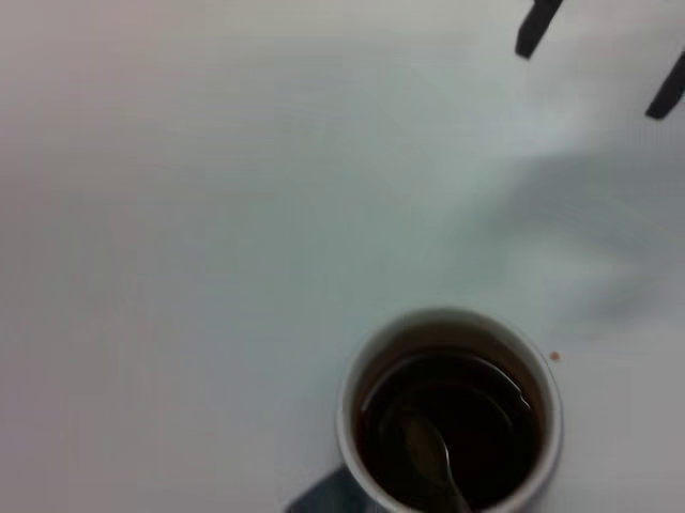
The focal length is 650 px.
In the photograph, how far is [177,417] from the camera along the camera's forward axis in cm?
33.6

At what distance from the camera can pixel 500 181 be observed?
1.156 feet

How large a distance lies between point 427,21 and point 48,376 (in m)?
0.298

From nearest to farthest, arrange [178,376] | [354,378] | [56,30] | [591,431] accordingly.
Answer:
[354,378] < [591,431] < [178,376] < [56,30]

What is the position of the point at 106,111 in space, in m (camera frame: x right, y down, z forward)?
(-0.143, -0.093, 0.412)

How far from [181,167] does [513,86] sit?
0.198 metres

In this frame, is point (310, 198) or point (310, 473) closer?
point (310, 473)

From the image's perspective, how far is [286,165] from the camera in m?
0.378

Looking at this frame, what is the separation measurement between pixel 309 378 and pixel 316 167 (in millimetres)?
122

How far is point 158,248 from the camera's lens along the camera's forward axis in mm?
372

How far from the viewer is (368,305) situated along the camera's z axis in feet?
1.115

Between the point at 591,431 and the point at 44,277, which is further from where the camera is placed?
the point at 44,277

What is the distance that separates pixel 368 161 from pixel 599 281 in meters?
0.137

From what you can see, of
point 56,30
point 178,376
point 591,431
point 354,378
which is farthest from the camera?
point 56,30

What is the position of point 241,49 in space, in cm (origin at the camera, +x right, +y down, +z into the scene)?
(-5.9, -13.2, 41.2)

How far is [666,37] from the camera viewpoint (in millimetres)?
367

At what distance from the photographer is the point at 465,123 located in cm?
36.8

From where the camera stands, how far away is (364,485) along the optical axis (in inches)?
8.93

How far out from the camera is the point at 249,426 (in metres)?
0.328

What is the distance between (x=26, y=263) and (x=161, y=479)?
153mm

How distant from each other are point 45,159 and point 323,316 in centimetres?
20.6

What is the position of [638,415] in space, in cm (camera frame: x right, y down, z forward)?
(13.8, 7.1, 30.1)

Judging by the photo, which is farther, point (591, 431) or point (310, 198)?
point (310, 198)
